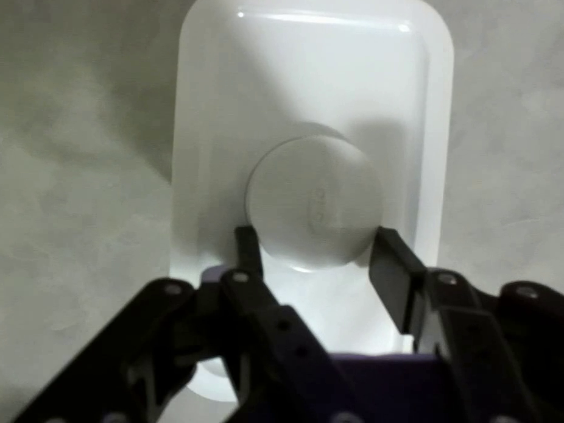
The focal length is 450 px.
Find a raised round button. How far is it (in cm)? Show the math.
Pixel: (314, 198)
Edge pixels: (247, 216), (381, 189)
Size in the image = √((381 - 247)² + (216 - 189)²) = 137 px
True size ≈ 5.1 cm
Depth = focal length · true size / size in the image = 450 · 5.1 / 137 = 16.8 cm
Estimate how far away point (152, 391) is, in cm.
10.2
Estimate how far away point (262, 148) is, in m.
0.170
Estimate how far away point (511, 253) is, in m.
0.399
